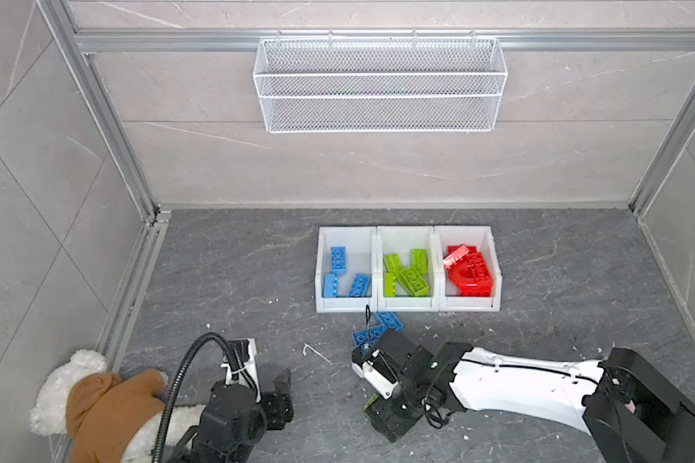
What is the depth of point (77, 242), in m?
0.98
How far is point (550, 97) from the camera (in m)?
1.04
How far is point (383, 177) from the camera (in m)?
1.21
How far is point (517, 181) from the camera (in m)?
1.21
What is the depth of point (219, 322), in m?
1.03
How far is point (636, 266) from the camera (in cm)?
113.2
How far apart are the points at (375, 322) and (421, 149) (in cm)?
40.4
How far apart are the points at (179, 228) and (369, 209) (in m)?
0.45
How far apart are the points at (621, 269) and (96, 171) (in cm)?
113.2
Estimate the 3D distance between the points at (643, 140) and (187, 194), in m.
1.06
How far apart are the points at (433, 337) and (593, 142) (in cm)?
56.2
